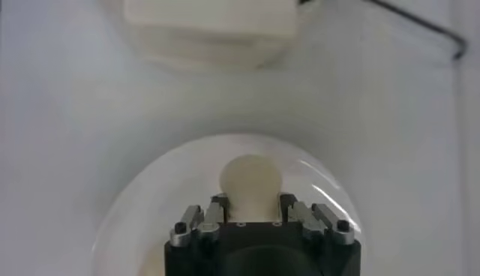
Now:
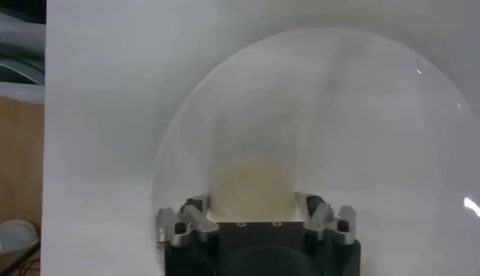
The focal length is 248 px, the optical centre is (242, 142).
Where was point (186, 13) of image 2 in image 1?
[114, 128]
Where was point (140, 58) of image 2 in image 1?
[76, 167]
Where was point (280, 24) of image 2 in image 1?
[191, 129]
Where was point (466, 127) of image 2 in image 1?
[347, 193]
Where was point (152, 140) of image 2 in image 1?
[90, 235]
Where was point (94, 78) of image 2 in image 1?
[36, 188]
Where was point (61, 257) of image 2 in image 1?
out of view
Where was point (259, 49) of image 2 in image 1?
[172, 155]
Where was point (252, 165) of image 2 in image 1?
hidden
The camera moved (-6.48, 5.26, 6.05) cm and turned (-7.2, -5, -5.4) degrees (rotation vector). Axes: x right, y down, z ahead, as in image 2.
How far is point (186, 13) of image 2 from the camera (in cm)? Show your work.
Match in image 1: (114, 128)
Lens distortion: small
Without the rotation = (114, 128) rotated by (7.2, 5, 5.4) degrees = (142, 87)
Shift in y = 87 - 13 = 74 px
Pixels from centre = 87 - 142 = -55 px
Depth = (focal length * move down - pixels from centre * move ahead) / shift = (248 * 5.26 - (-55) * 6.05) / 74 = (1304.48 - (-332.75)) / 74 = 1637.23 / 74 = 22.1 cm
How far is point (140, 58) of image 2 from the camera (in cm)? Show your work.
Match in image 1: (76, 167)
Lens distortion: small
Without the rotation = (76, 167) rotated by (7.2, 5, 5.4) degrees = (106, 121)
Shift in y = 121 - 58 = 63 px
Pixels from centre = 121 - 142 = -21 px
Depth = (focal length * move down - pixels from centre * move ahead) / shift = (248 * 5.26 - (-21) * 6.05) / 63 = (1304.48 - (-127.05)) / 63 = 1431.53 / 63 = 22.7 cm
